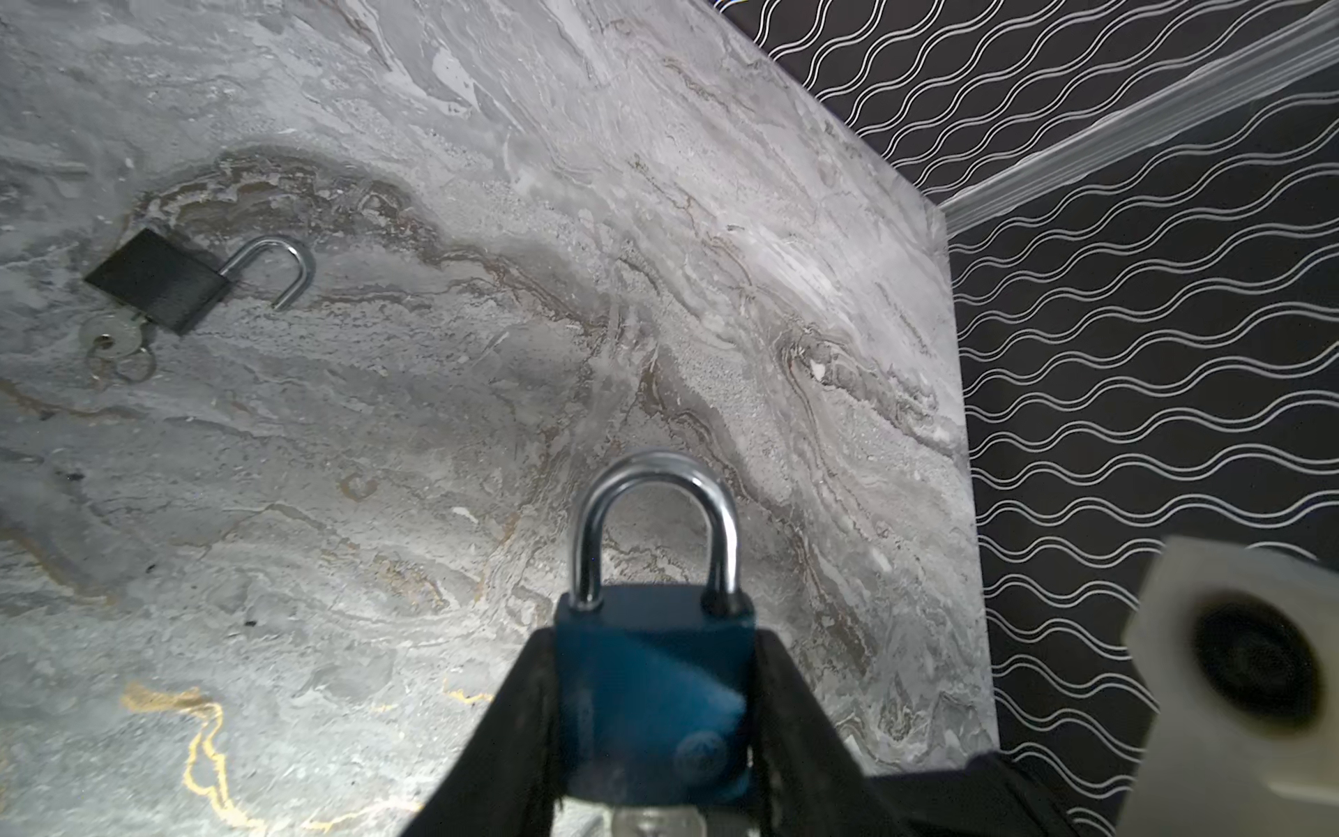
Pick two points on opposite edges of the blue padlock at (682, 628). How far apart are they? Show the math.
Actual size ~ 3.6 cm
Edges: (555, 628), (754, 628)
Size in the image = 754 - 555 = 199 px
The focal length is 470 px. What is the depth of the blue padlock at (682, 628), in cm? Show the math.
Depth = focal length * actual size / size in the image = 470 * 3.6 / 199 = 8.5 cm
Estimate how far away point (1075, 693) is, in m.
0.494
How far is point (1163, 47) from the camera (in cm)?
49.2
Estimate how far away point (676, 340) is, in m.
0.352
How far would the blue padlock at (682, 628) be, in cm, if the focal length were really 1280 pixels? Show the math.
Depth = focal length * actual size / size in the image = 1280 * 3.6 / 199 = 23.2 cm
